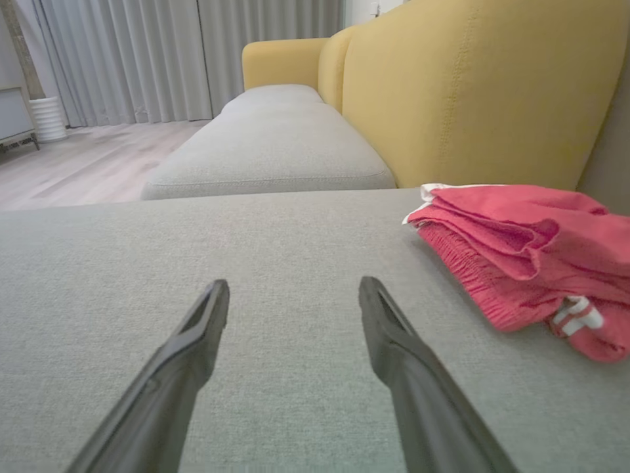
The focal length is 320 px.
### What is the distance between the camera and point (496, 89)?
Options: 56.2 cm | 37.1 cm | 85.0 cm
56.2 cm

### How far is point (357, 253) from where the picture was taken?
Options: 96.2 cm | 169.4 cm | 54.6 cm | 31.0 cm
31.0 cm

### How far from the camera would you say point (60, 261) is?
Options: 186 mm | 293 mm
293 mm

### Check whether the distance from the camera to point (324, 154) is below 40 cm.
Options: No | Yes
No

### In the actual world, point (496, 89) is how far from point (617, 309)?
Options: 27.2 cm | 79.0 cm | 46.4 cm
46.4 cm

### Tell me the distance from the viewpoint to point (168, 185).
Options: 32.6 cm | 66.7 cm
66.7 cm

